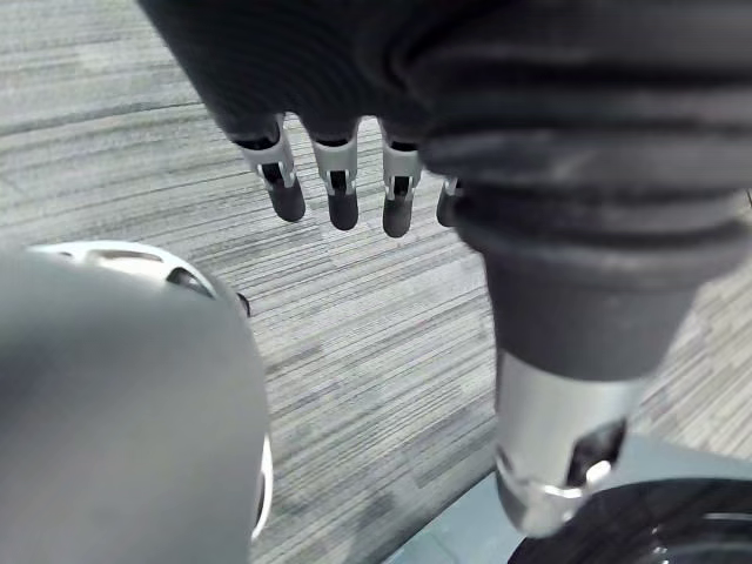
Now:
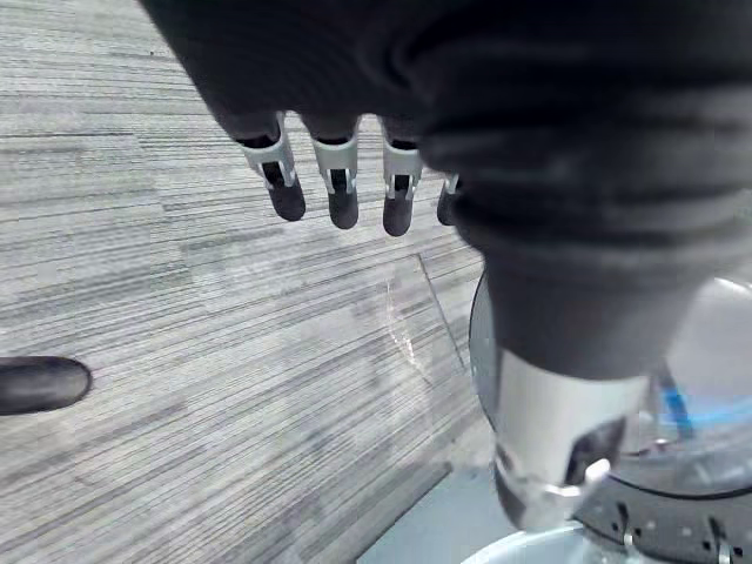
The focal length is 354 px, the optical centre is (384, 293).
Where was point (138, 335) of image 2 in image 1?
[283, 287]
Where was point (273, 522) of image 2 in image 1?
[393, 451]
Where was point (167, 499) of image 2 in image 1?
[311, 425]
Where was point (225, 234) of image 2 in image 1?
hidden
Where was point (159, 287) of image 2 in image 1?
[296, 244]
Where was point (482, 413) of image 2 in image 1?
hidden
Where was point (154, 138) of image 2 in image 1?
hidden
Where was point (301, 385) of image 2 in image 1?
[415, 336]
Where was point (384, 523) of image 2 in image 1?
[489, 464]
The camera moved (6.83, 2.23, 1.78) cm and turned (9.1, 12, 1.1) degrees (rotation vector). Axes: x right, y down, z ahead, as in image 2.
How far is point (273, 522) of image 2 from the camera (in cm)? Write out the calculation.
Match in image 1: (393, 451)
Lens distortion: small
With the camera's turn undone = (393, 451) rotated by (-9.1, -12, -1.1) degrees = (319, 528)
Disparity in x = 319 - 273 = 46 px
Pixels from centre = 319 - 384 = -65 px
Depth = (focal length * move right - pixels from centre * move ahead) / disparity = (354 * 6.83 - (-65) * 1.78) / 46 = (2417.82 - (-115.7)) / 46 = 2533.52 / 46 = 55.1 cm
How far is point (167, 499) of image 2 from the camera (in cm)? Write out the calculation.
Match in image 1: (311, 425)
Lens distortion: small
With the camera's turn undone = (311, 425) rotated by (-9.1, -12, -1.1) degrees = (223, 509)
Disparity in x = 223 - 167 = 56 px
Pixels from centre = 223 - 384 = -161 px
Depth = (focal length * move right - pixels from centre * move ahead) / disparity = (354 * 6.83 - (-161) * 1.78) / 56 = (2417.82 - (-286.58)) / 56 = 2704.4 / 56 = 48.3 cm
